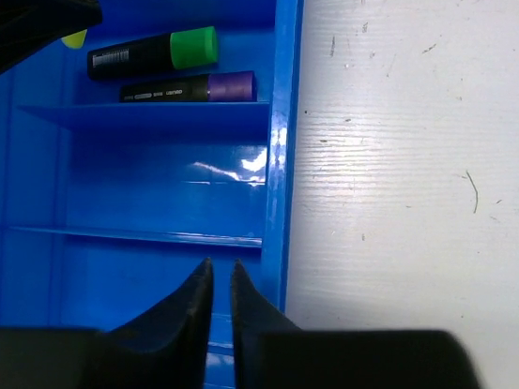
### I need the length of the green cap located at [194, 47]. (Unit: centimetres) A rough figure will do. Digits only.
3

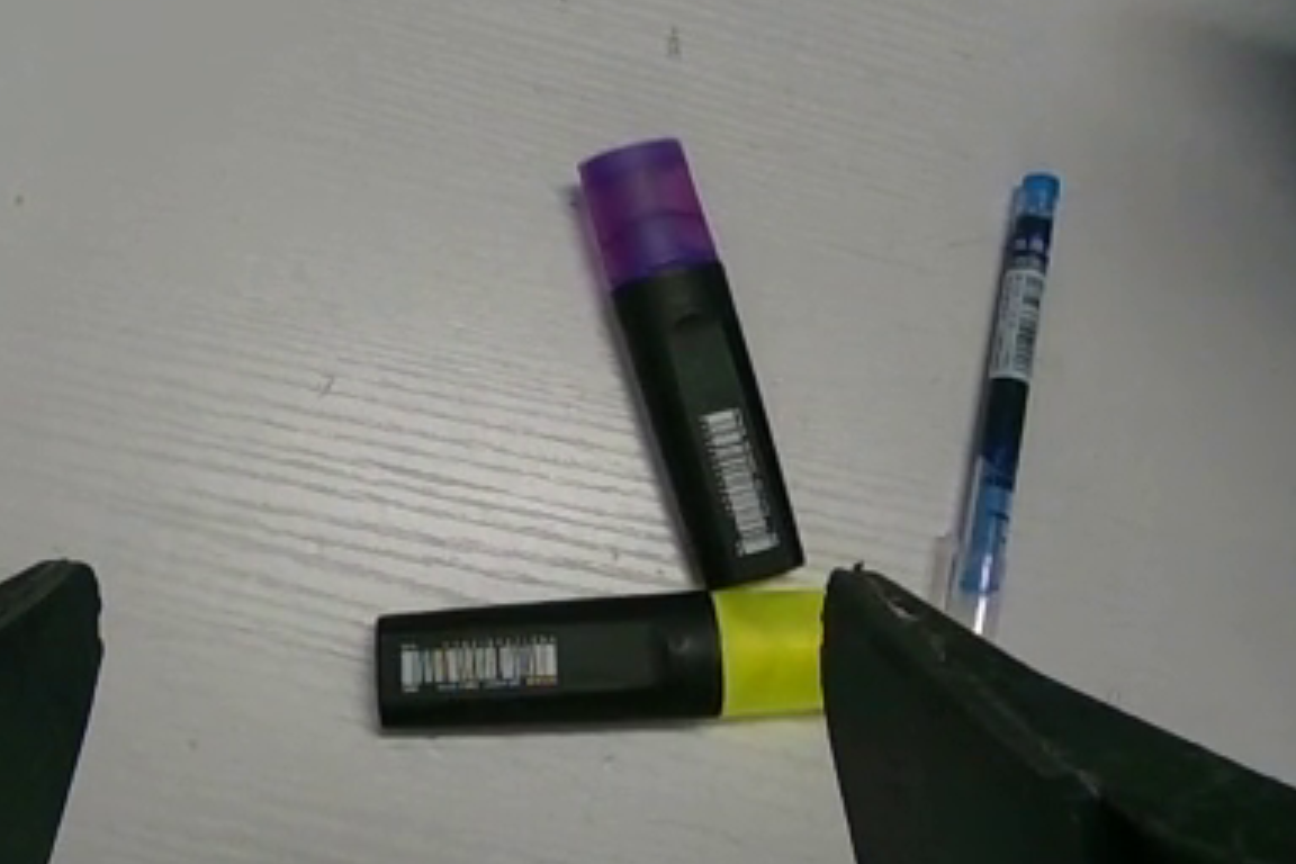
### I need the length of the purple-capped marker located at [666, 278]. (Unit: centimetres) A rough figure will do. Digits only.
10

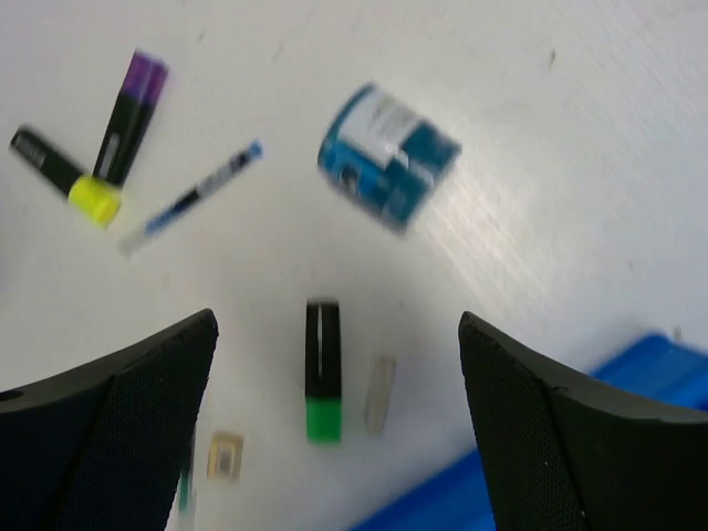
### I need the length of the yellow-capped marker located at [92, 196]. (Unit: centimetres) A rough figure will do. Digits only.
10

